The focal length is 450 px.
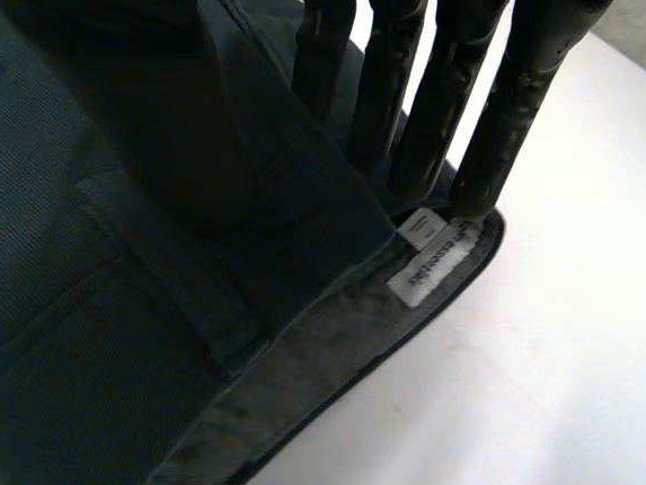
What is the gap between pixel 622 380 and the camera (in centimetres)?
24.1

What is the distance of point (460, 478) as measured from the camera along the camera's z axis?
7.20 inches

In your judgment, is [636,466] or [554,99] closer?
[636,466]

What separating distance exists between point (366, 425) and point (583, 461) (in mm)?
108

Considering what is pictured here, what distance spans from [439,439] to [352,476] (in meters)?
0.04

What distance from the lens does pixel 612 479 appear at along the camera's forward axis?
20.6 centimetres

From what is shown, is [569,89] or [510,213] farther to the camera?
[569,89]

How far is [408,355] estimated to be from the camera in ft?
0.67

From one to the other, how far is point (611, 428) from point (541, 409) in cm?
4.2

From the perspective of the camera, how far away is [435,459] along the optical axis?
184mm

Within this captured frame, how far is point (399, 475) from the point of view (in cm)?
17.7

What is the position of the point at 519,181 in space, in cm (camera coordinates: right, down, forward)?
(13.8, -4.3, 31.0)

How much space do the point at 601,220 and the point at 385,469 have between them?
0.814 feet

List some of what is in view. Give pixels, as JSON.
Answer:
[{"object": "waistband", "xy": [307, 356]}, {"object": "white label", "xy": [428, 269]}]

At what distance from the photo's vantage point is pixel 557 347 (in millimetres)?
237

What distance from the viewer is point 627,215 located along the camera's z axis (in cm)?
33.3

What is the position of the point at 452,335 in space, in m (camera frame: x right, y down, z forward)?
(0.063, 0.045, 0.218)
